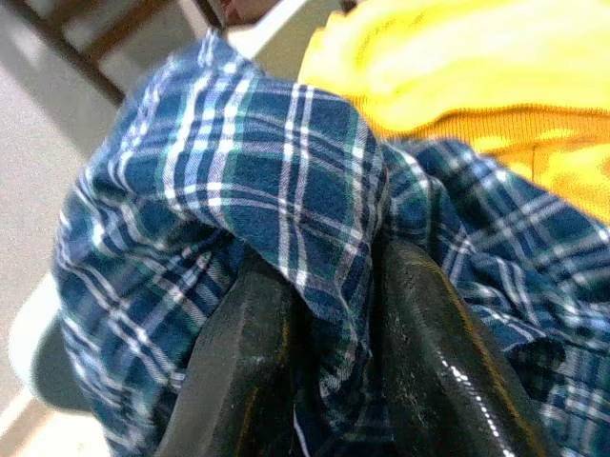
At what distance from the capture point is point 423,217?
9.9 cm

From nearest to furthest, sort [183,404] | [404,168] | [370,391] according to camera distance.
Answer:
1. [183,404]
2. [370,391]
3. [404,168]

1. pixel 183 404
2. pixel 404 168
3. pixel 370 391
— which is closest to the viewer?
pixel 183 404

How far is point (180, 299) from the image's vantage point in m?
0.09

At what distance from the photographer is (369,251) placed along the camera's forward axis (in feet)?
0.25

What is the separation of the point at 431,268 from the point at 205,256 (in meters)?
0.05

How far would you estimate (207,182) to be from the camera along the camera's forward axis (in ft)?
0.24

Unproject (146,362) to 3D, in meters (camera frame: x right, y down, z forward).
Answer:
(-0.038, 0.031, 0.090)

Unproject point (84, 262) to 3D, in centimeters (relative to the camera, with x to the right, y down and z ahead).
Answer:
(-5.4, 0.8, 9.3)

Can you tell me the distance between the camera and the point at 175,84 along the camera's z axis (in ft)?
0.32

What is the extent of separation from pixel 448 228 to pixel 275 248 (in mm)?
55

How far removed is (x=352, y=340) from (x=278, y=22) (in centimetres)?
31.5

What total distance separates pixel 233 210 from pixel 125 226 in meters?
0.03

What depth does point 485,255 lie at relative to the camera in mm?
103

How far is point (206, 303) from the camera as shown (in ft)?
0.29

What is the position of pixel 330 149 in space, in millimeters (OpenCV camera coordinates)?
(5, -17, 81)

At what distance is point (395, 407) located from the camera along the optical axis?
6.7 centimetres

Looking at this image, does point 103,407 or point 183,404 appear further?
point 103,407

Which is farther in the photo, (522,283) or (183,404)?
(522,283)

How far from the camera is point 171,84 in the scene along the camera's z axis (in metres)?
0.10

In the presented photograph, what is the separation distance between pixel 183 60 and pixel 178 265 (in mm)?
58

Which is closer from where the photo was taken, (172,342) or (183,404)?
(183,404)

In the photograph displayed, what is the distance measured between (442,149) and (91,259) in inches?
4.02
